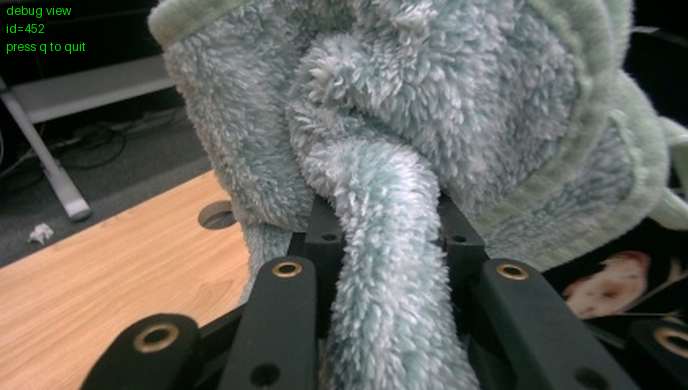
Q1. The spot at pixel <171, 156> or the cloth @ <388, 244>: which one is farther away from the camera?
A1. The spot at pixel <171, 156>.

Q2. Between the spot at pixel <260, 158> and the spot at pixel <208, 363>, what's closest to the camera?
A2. The spot at pixel <208, 363>.

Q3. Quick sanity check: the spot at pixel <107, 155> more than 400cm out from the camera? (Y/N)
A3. N.

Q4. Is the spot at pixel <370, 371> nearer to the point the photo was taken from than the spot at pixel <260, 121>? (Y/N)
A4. Y.

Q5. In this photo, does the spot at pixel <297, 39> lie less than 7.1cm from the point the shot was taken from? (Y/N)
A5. N.

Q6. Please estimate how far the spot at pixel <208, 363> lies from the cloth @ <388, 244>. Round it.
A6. 4cm.

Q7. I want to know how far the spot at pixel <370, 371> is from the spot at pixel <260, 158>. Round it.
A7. 6cm.

